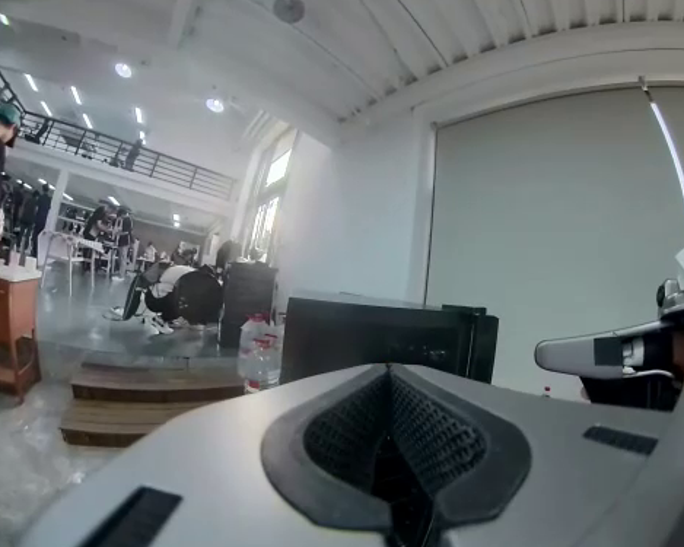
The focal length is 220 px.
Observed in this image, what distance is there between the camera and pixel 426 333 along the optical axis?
46.2 centimetres

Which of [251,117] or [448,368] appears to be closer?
[448,368]

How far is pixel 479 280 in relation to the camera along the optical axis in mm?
1446

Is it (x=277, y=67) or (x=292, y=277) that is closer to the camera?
(x=277, y=67)

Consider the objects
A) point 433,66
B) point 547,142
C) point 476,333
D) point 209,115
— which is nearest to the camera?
point 476,333

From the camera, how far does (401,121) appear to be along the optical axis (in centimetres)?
201.9

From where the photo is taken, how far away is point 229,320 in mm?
2511

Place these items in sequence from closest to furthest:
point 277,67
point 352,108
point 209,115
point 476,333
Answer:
1. point 476,333
2. point 277,67
3. point 352,108
4. point 209,115

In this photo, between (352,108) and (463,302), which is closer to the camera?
(463,302)

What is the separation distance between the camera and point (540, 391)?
3.250 ft

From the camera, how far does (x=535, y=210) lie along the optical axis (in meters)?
1.161

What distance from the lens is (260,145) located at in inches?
167.09

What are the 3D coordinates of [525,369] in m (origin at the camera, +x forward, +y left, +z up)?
(1.094, -1.186, -0.679)

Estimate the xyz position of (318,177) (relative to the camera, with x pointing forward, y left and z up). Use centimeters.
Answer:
(302.2, 36.6, 136.7)

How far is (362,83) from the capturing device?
197.4 centimetres

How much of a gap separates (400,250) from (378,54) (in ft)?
6.338

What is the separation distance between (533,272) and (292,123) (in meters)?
2.955

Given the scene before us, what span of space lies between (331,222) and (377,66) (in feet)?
5.861

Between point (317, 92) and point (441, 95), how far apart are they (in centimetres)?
146.7

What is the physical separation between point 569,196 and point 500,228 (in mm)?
571

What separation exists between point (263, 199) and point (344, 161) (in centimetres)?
228.0

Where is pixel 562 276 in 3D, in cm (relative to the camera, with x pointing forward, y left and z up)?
(99.6, -141.0, -4.2)

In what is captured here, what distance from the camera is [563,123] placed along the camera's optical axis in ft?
3.182
